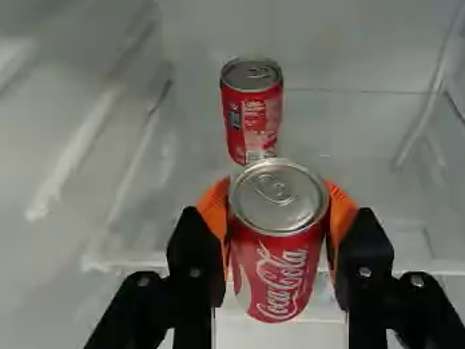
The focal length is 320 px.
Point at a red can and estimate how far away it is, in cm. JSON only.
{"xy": [275, 198], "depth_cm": 15.2}
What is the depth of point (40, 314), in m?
0.220
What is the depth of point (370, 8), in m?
0.381
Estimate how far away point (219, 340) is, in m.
0.553
